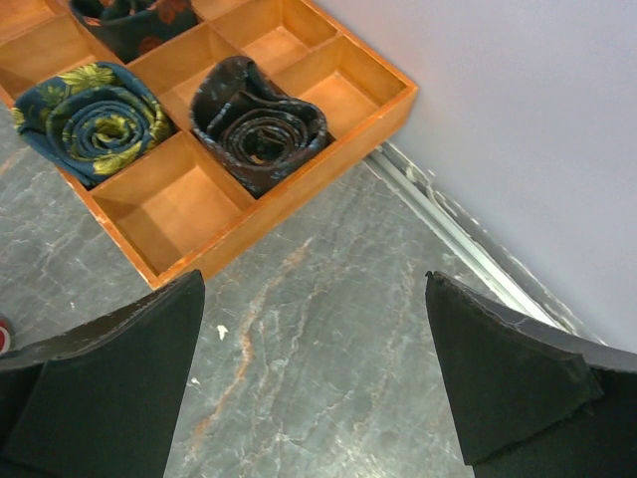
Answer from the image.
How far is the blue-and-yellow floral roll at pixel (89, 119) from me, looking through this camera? The camera is 30.1 centimetres from the blue-and-yellow floral roll at pixel (89, 119).
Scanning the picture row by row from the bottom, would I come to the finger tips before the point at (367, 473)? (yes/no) No.
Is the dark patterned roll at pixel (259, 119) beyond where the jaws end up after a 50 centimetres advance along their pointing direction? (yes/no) no
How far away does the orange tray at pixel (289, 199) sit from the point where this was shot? Estimated at 29.6 centimetres.
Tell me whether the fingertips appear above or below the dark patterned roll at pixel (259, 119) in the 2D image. The fingertips appear below the dark patterned roll at pixel (259, 119) in the 2D image.
